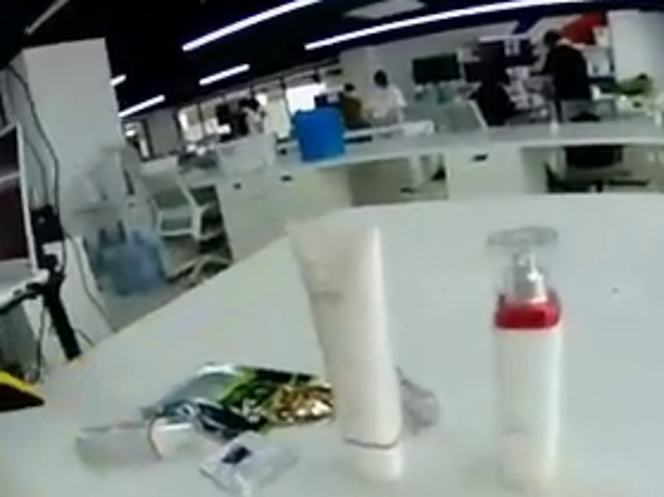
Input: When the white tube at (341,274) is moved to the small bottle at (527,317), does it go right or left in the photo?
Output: right
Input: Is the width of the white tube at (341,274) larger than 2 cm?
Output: yes
